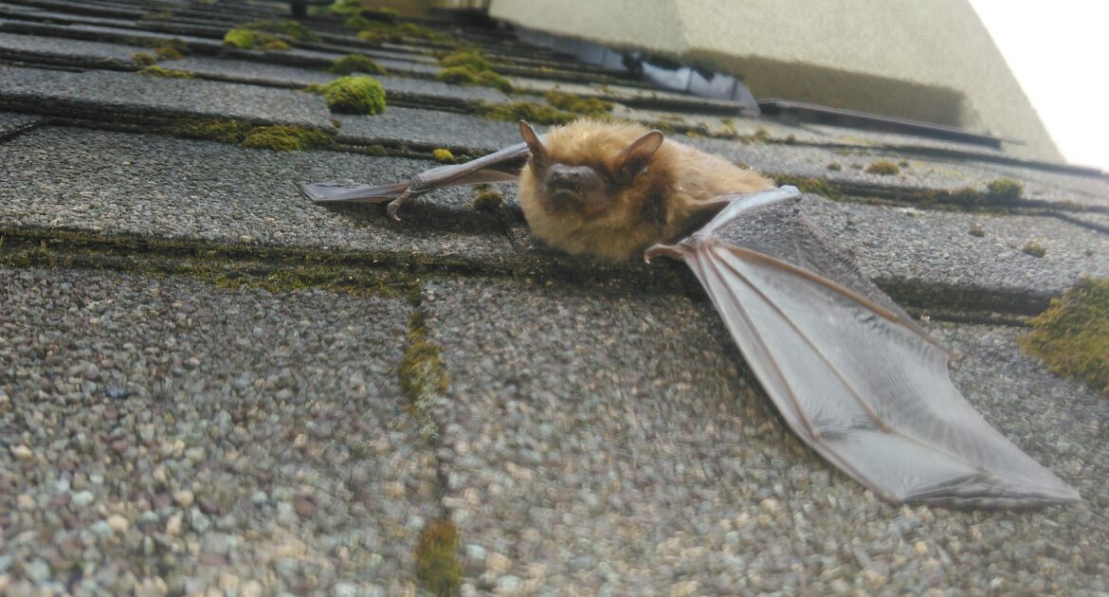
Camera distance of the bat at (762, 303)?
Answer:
190 mm.
